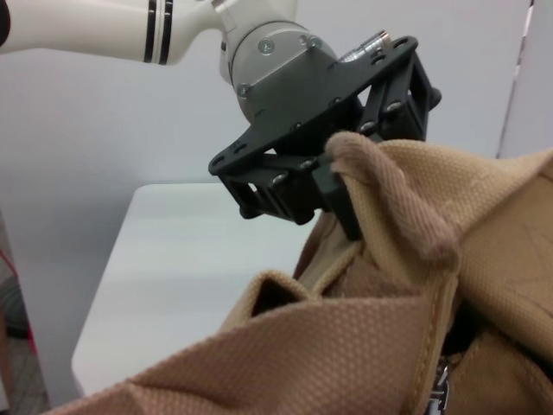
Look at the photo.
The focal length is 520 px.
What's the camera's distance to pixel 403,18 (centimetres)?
76.7 centimetres.
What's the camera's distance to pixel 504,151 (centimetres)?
87.7 centimetres.
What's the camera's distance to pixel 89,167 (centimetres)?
80.4 centimetres.
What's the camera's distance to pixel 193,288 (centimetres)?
59.3 centimetres.
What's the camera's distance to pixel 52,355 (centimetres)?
96.8 centimetres.
